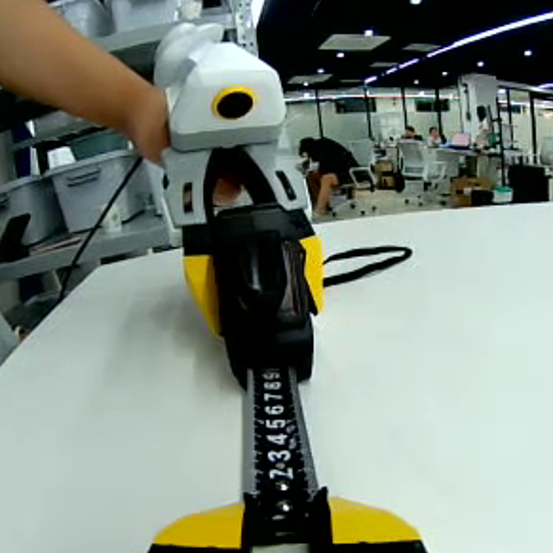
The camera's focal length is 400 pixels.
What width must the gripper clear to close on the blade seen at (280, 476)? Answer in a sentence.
Edge to edge, the blade seen at (280, 476) spans 2.3 centimetres.
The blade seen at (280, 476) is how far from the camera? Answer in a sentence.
The blade seen at (280, 476) sits 13.2 centimetres from the camera.
